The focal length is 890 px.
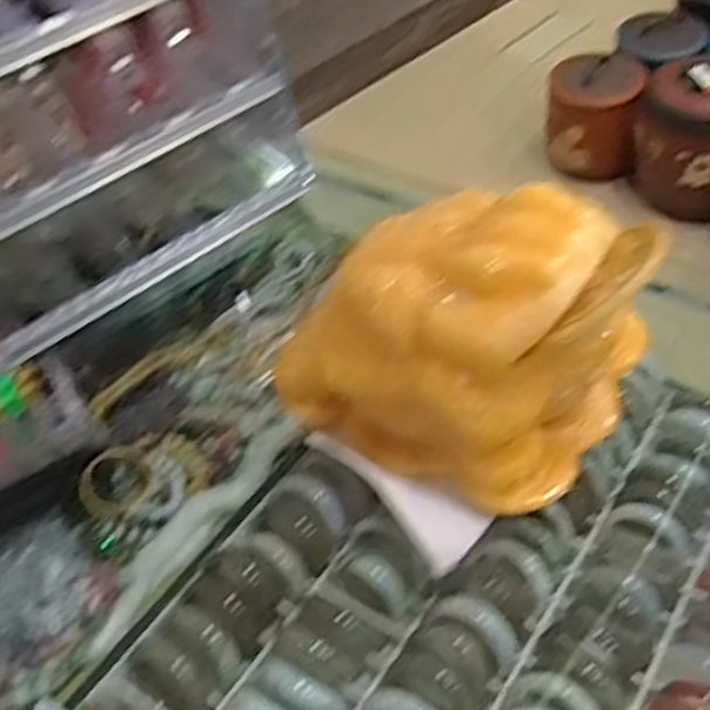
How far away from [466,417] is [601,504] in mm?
220

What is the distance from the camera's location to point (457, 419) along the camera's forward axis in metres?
0.56

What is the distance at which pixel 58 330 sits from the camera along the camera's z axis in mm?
824

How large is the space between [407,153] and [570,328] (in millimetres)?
1740

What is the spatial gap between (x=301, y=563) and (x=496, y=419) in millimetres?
227

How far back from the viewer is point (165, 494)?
2.582ft

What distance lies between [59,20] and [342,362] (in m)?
0.33

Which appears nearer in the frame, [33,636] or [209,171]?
[33,636]

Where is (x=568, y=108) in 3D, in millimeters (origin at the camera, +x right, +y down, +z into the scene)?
(512, -588, 2048)

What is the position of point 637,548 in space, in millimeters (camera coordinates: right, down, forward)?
(223, 152, 672)

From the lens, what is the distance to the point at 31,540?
2.404 feet

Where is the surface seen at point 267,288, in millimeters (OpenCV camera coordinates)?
(-89, -72, 979)

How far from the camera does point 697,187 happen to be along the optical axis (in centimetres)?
193.7

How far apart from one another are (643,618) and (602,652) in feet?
0.17

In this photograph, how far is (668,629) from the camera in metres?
0.63

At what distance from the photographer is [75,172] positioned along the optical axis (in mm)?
751

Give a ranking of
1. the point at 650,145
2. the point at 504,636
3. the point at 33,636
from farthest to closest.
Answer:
the point at 650,145
the point at 33,636
the point at 504,636

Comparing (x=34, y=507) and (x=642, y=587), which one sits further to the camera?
(x=34, y=507)

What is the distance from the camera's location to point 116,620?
0.72 m

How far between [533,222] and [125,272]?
436 millimetres

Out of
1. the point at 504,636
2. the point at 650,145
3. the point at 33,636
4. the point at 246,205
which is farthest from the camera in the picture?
the point at 650,145

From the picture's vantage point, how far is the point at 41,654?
2.284 ft
